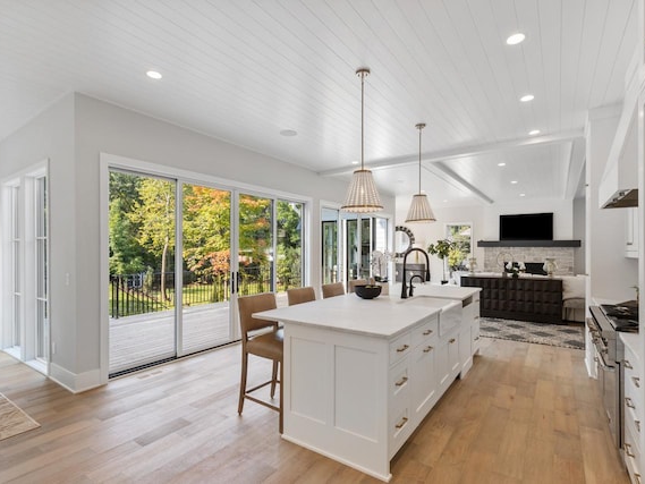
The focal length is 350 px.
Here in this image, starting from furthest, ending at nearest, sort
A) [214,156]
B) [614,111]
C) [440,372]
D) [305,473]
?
[214,156], [614,111], [440,372], [305,473]

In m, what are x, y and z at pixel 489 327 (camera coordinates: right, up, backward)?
(2.81, -1.43, -5.72)

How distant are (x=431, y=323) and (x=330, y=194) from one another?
431 centimetres

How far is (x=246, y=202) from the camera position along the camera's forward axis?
4963mm

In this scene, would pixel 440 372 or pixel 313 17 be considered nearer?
pixel 313 17

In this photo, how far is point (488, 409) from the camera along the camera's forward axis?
111 inches

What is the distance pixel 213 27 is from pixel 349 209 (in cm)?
160

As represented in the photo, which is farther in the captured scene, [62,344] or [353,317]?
[62,344]

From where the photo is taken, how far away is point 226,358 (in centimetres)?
410

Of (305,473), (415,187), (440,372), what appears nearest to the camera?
(305,473)

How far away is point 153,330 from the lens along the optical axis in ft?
16.7

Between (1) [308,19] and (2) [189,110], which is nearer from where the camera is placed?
(1) [308,19]

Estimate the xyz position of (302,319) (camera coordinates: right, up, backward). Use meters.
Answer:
(-0.13, -0.51, -2.27)

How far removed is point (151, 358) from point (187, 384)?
96 centimetres

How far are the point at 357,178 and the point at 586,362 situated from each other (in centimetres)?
332

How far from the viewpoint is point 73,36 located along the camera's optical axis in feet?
7.73

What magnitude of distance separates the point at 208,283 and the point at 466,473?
3498 mm

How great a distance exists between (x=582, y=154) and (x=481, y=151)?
64.2 inches

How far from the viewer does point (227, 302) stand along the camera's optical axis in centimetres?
471

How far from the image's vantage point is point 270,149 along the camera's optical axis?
4908mm

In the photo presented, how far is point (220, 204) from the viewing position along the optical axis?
4601 millimetres

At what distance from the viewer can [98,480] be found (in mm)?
2003

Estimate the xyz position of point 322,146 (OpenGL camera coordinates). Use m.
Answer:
(0.00, 1.33, -4.80)
